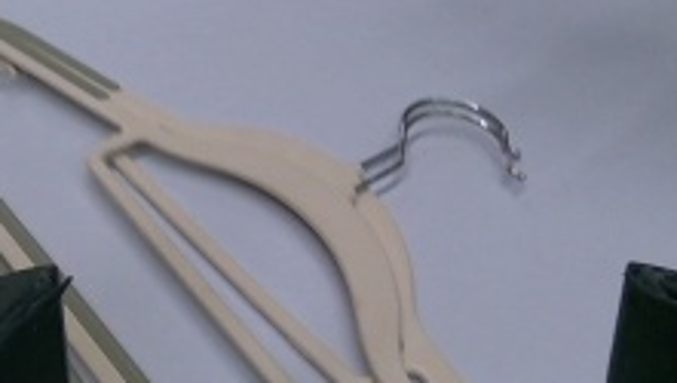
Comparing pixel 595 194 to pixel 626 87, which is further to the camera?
pixel 626 87

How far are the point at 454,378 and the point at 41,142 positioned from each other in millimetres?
187

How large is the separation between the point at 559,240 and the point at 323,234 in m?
0.092

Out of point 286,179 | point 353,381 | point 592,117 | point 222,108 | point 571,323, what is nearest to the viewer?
point 353,381

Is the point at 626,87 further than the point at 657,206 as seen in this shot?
Yes

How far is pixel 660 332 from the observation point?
0.088m

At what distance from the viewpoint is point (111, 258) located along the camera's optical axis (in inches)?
9.01

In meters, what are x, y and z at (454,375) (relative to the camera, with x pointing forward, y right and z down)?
(0.213, 0.037, 0.059)

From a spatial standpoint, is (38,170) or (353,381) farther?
(38,170)

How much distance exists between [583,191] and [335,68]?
127 millimetres

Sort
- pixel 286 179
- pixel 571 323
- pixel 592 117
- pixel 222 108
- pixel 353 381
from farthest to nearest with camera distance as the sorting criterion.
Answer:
1. pixel 592 117
2. pixel 222 108
3. pixel 286 179
4. pixel 571 323
5. pixel 353 381

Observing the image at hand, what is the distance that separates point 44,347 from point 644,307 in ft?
0.259

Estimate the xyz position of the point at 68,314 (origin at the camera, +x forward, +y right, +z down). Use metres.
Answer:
(0.208, -0.089, 0.040)

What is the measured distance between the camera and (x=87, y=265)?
0.741 feet

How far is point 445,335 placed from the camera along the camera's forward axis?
225mm

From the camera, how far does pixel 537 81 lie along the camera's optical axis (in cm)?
34.6

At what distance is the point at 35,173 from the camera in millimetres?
254

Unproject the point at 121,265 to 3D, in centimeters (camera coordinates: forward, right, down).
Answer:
(22.8, -7.7, 2.6)

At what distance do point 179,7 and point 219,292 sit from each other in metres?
0.190

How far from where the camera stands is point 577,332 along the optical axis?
234 mm

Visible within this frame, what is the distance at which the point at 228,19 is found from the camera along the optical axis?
0.353m

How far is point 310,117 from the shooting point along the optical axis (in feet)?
0.993

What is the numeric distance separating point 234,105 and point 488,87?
12.4 cm
